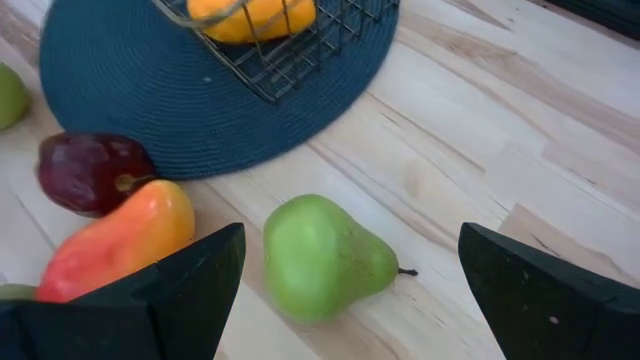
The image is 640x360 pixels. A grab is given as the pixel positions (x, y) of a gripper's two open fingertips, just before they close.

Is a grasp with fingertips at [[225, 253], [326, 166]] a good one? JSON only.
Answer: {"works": false, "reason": "slips"}

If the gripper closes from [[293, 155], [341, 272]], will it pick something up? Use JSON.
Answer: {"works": false, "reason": "finger_hits_object"}

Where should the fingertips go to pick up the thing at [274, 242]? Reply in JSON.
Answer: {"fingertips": [[261, 306], [374, 212]]}

